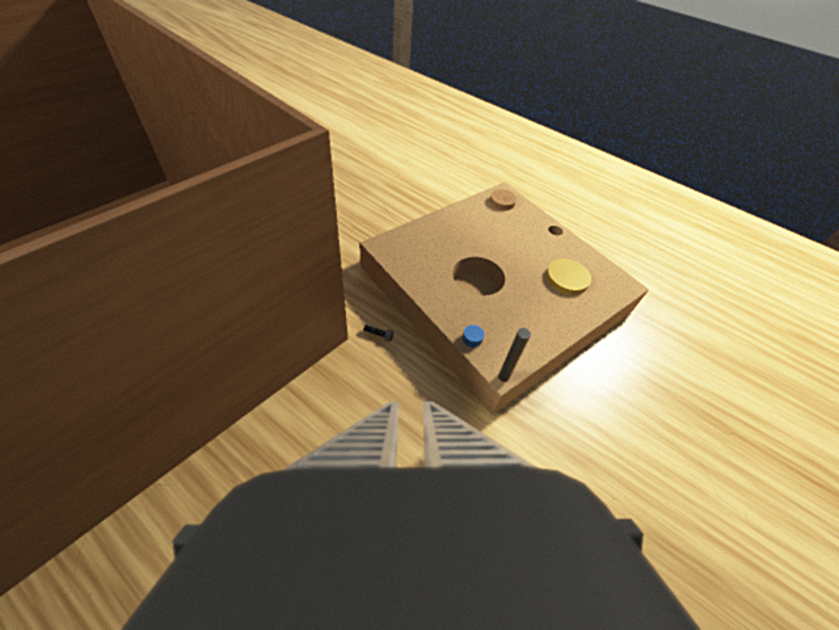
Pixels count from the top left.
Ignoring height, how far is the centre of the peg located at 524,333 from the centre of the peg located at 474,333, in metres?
0.037
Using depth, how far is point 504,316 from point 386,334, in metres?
0.094
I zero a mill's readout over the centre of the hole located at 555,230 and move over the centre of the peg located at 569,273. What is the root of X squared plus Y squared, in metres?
0.064
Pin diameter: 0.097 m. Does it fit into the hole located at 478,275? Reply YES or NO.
NO
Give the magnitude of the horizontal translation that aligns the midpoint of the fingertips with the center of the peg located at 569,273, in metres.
0.223
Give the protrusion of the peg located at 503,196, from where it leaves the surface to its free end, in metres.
0.007
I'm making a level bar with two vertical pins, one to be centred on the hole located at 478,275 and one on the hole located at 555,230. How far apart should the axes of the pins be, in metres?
0.103
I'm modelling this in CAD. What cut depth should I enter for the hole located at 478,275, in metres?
0.020
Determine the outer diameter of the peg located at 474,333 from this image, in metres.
0.015
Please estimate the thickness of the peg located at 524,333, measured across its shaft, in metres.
0.008
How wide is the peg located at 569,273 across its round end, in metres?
0.036
